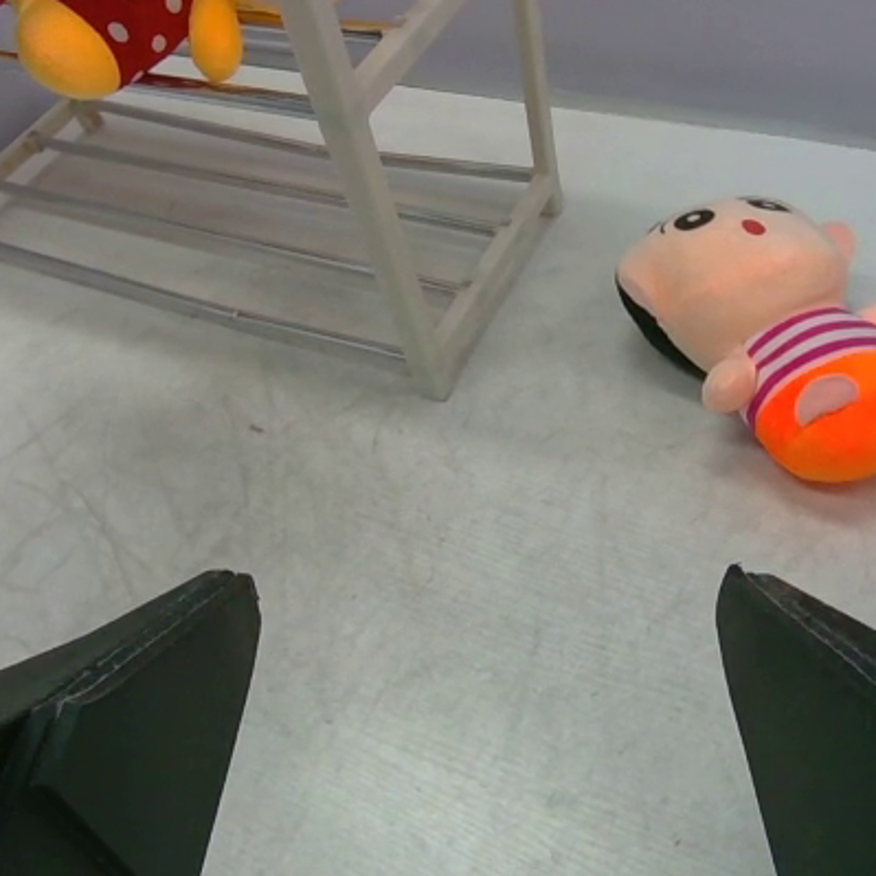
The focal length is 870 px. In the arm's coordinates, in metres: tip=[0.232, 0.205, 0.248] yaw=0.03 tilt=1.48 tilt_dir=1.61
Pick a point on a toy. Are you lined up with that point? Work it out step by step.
Toy: pixel (734, 286)
Where the gripper would land if lowered vertically: (588, 865)
Gap right in the picture ~ 0.094 m
Gap up in the picture ~ 0.245 m
Picture right, in the arm's axes = (cos(yaw), sin(yaw)) = (cos(0.03), sin(0.03)) = (1.000, 0.030)
Picture up, in the arm's axes = (-sin(yaw), cos(yaw)) = (-0.030, 1.000)
Move = gap right * picture right + gap up * picture up = 0.094 * (1.000, 0.030) + 0.245 * (-0.030, 1.000) = (0.087, 0.248) m
Goal = tip + move = (0.232, 0.205) + (0.087, 0.248) = (0.319, 0.453) m
Length of the move = sqrt(0.087**2 + 0.248**2) = 0.263 m
Lined up (within 0.02 m)? 0.263 >= 0.02, so no
